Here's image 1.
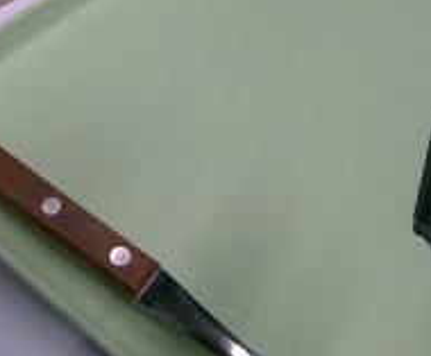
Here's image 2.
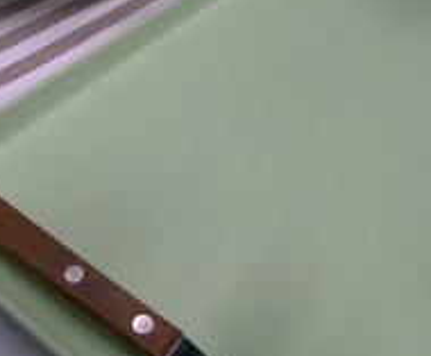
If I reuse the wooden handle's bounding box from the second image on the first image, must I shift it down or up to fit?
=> Up.
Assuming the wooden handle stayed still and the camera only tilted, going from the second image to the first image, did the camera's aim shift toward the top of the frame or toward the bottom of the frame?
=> Toward the bottom of the frame.
